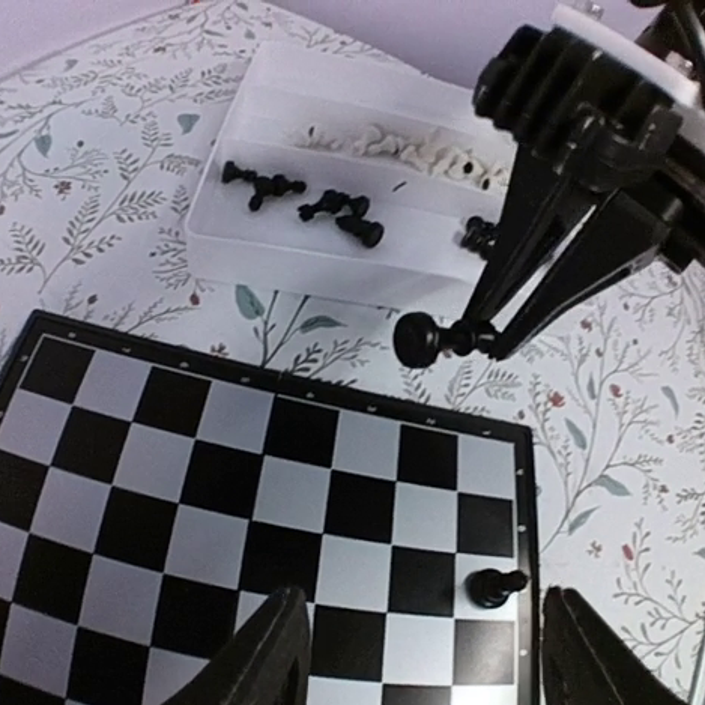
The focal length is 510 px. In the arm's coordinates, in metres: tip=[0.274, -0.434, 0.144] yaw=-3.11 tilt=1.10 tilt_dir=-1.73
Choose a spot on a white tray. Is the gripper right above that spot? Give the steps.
White tray: pixel (296, 89)
Spot straight below the gripper: (325, 639)
Offset right in the picture ≈ -0.078 m
Offset up in the picture ≈ 0.408 m
Picture right, in the arm's axes = (cos(yaw), sin(yaw)) = (cos(-3.11), sin(-3.11)) = (-1.000, -0.032)
Picture up, in the arm's axes = (-sin(yaw), cos(yaw)) = (0.032, -1.000)
Move = offset right × picture right + offset up × picture up = -0.078 × (-1.000, -0.032) + 0.408 × (0.032, -1.000) = (0.091, -0.406) m
New position = tip + move = (0.274, -0.434) + (0.091, -0.406) = (0.365, -0.840) m
Length of the move = √(0.091² + (-0.406)²) = 0.416 m
Lined up (within 0.02 m)? 0.416 ≥ 0.02, so no
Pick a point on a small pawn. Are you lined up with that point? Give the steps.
Small pawn: pixel (370, 232)
Spot straight below the gripper: (325, 639)
Offset right in the picture ≈ 0.005 m
Offset up in the picture ≈ 0.243 m
Picture right, in the arm's axes = (cos(yaw), sin(yaw)) = (cos(-3.11), sin(-3.11)) = (-1.000, -0.032)
Picture up, in the arm's axes = (-sin(yaw), cos(yaw)) = (0.032, -1.000)
Move = offset right × picture right + offset up × picture up = 0.005 × (-1.000, -0.032) + 0.243 × (0.032, -1.000) = (0.003, -0.243) m
New position = tip + move = (0.274, -0.434) + (0.003, -0.243) = (0.277, -0.677) m
Length of the move = √(0.003² + (-0.243)²) = 0.243 m
Lined up (within 0.02 m)? 0.243 ≥ 0.02, so no
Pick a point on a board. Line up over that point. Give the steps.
Board: pixel (149, 484)
Spot straight below the gripper: (325, 639)
Offset right in the picture ≈ -0.083 m
Offset up in the picture ≈ 0.055 m
Picture right, in the arm's axes = (cos(yaw), sin(yaw)) = (cos(-3.11), sin(-3.11)) = (-1.000, -0.032)
Picture up, in the arm's axes = (-sin(yaw), cos(yaw)) = (0.032, -1.000)
Move = offset right × picture right + offset up × picture up = -0.083 × (-1.000, -0.032) + 0.055 × (0.032, -1.000) = (0.085, -0.052) m
New position = tip + move = (0.274, -0.434) + (0.085, -0.052) = (0.359, -0.486) m
Length of the move = √(0.085² + (-0.052)²) = 0.100 m
Lined up already (within 0.02 m)? 0.100 ≥ 0.02, so no
